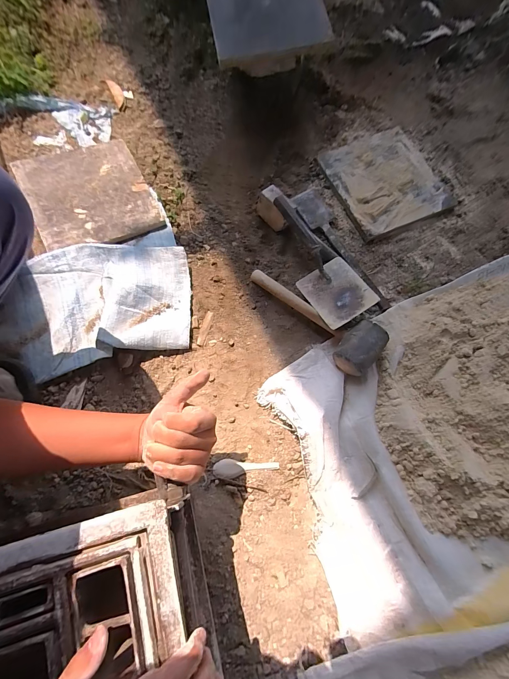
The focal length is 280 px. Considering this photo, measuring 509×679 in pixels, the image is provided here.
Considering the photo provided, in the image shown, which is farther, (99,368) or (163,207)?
(163,207)

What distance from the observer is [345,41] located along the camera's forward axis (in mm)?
818

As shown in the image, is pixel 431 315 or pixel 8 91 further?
pixel 8 91

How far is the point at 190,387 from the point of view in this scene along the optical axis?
13.83 inches

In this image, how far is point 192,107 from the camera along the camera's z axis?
72.6 cm

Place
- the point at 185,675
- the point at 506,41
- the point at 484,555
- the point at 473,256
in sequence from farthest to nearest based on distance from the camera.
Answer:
the point at 506,41 > the point at 473,256 > the point at 484,555 > the point at 185,675

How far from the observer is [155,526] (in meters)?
0.275

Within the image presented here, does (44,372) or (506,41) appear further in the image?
(506,41)

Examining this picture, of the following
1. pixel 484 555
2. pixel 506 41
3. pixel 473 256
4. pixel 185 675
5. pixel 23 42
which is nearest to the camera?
pixel 185 675

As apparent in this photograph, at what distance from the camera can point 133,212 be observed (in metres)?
0.607

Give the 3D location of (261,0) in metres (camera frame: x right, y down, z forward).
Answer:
(0.016, -0.761, 0.634)

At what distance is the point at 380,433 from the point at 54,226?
2.487 ft

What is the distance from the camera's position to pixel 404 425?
19.81 inches

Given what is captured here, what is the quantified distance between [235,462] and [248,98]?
889 mm

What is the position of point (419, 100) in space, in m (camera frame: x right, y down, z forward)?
(0.462, -0.671, 0.791)

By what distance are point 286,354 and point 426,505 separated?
13.75 inches

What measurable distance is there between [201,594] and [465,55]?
1.425 meters

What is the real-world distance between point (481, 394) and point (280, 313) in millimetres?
403

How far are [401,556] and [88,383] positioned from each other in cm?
61.3

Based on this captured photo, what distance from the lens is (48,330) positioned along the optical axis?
1.758 ft

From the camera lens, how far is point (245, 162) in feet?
2.238

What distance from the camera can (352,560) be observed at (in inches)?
17.92

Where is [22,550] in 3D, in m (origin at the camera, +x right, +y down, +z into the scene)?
(-0.220, 0.200, 0.268)
